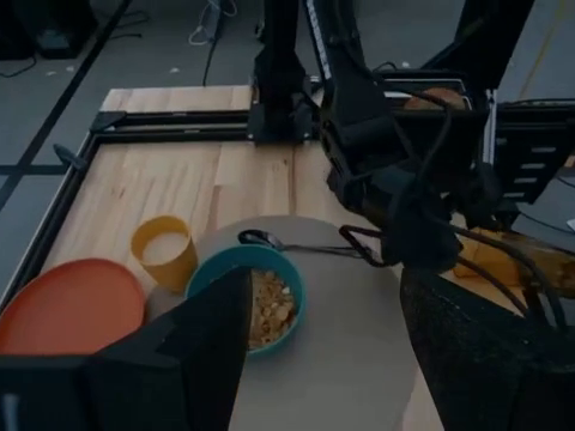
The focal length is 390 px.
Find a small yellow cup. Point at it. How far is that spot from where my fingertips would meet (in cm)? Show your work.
Where the fingertips would meet: pixel (334, 286), depth ≈ 11.0 cm
Small yellow cup: pixel (171, 271), depth ≈ 50.3 cm
Ahead = object depth - fingertip depth = 50.3 - 11.0 = 39.3 cm
Right of the fingertips ≈ -17.4 cm
Down from the fingertips ≈ 4.9 cm
Straight-line distance = √(ahead² + right² + down²) = √(39.3² + (-17.4)² + 4.9²) = 43.3 cm
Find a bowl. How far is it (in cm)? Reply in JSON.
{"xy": [262, 258], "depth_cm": 53.8}
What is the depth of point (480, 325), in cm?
7.1
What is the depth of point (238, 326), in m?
0.089
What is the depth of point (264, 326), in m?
0.484
